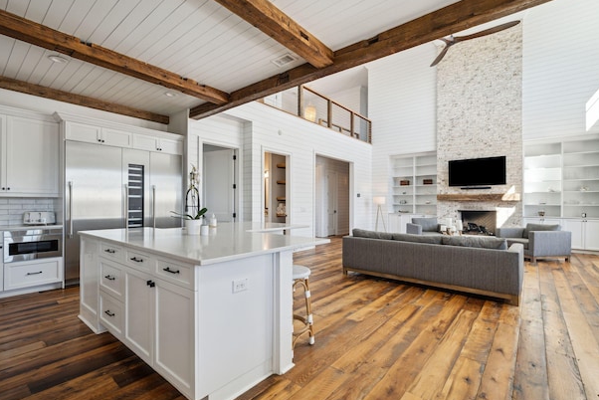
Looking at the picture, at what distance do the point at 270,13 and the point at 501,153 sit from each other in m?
7.91

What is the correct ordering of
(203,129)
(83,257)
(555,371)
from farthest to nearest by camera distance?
(203,129), (83,257), (555,371)

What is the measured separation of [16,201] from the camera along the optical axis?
4.11m

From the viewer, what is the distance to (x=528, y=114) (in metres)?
7.79

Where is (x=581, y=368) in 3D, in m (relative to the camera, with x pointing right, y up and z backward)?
(2.01, -1.21, -2.20)

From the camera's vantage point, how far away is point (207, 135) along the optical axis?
559 cm

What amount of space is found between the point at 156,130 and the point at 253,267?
4175 millimetres

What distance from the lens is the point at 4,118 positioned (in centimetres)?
377

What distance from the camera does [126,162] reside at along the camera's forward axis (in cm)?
462

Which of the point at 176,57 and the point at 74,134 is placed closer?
the point at 176,57

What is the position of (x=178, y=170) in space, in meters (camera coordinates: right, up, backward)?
(-2.10, 0.51, -5.26)

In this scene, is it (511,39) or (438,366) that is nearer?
(438,366)

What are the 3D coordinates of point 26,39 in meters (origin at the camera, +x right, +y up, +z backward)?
(-2.54, 1.49, -2.80)

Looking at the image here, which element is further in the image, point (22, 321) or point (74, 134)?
point (74, 134)

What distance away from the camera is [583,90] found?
23.4ft

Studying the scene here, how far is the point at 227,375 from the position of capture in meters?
1.79

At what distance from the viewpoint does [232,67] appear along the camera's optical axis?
370cm

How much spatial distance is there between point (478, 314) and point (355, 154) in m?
6.68

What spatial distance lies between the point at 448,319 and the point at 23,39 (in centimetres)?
492

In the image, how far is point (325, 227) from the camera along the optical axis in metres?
10.5

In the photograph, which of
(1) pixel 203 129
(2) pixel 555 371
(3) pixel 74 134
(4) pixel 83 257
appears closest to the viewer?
(2) pixel 555 371

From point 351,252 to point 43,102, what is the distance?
5.07 metres

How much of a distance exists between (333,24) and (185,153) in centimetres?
345
